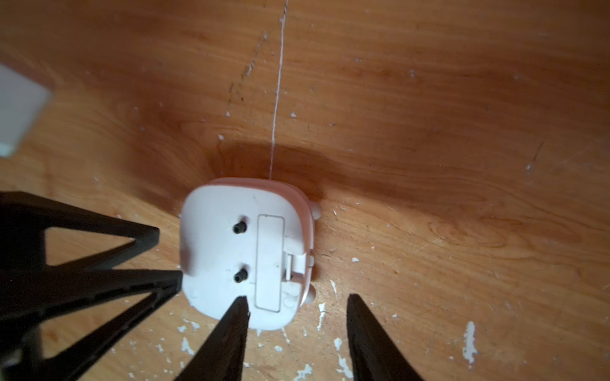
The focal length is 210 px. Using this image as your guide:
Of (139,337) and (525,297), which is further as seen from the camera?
(139,337)

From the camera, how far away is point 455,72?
5.40 inches

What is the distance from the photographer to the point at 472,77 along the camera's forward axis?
0.14 metres

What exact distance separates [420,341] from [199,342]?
7.55 inches

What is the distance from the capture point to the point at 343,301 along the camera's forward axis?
16.7 cm

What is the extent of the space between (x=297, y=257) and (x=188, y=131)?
0.14 m

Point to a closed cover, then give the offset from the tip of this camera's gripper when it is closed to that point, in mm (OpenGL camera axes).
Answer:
(269, 260), offset (-19, 7, -40)

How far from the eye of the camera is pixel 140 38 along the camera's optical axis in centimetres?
18.8

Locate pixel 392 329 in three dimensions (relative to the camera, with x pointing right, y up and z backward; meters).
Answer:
(0.071, -0.100, -0.161)

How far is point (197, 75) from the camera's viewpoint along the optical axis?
17.9cm

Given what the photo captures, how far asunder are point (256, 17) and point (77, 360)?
0.22 metres

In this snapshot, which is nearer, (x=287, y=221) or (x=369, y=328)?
(x=369, y=328)

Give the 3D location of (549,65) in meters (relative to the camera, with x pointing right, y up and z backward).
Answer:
(0.148, 0.066, -0.126)

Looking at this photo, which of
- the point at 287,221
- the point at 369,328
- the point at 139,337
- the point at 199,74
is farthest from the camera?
the point at 139,337

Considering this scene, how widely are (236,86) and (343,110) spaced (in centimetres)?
8.7

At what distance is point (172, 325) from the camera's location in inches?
8.23

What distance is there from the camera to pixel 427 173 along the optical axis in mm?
146

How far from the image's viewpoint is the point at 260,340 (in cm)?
18.8
